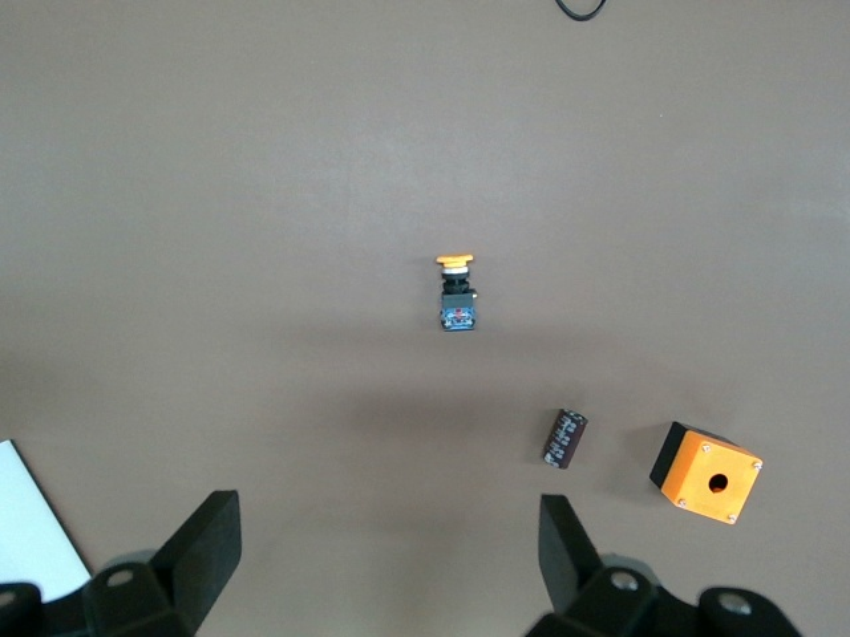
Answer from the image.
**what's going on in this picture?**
a black two-fingered gripper is over a plain grey surface with a yellow-topped switch or button, a small dark cylinder, a yellow-orange and black box with a hole in it, and part of a white flat object at the left edge.

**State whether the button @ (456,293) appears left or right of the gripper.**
right

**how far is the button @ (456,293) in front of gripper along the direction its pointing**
15 in

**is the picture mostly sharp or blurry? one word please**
sharp

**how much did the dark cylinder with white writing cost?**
i can't tell its price from a photo.

